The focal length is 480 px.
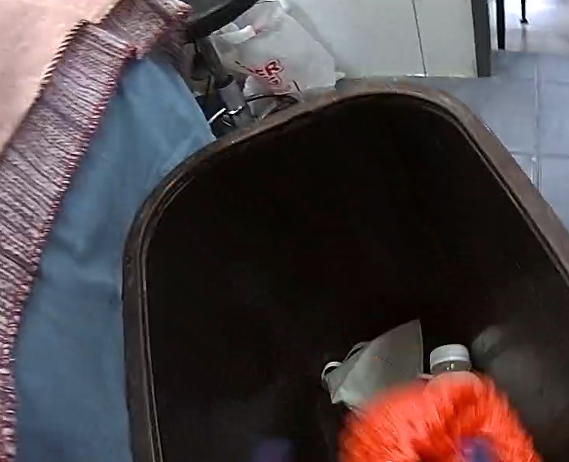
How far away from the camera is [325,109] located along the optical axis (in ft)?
0.938

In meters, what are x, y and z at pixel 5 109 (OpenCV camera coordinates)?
(-0.114, -0.054, 0.164)

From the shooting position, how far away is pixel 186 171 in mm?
289

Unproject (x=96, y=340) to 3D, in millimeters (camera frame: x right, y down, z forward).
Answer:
(-83, 43, 192)

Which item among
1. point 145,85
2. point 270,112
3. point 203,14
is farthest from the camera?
point 270,112

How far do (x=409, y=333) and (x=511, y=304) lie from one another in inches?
7.14

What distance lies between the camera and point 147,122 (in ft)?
0.950

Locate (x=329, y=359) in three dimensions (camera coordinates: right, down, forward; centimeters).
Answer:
(4.5, 13.0, 46.8)

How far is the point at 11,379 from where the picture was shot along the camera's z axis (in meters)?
0.127

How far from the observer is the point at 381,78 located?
4.043 feet

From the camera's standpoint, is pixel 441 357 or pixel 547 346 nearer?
pixel 547 346

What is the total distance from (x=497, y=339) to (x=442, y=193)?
115mm

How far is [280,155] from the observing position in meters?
0.304

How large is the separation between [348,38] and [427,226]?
0.970m

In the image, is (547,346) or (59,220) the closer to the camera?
(59,220)

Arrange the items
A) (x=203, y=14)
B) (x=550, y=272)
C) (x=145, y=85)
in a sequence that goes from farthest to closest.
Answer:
(x=203, y=14)
(x=145, y=85)
(x=550, y=272)

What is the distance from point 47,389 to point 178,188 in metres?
0.164

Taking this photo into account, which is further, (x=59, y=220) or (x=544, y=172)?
(x=544, y=172)

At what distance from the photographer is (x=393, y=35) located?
1.115m

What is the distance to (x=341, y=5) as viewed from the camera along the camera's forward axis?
1093mm

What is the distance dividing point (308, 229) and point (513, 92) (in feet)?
3.089

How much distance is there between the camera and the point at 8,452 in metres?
0.086

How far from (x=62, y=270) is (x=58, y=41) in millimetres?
118
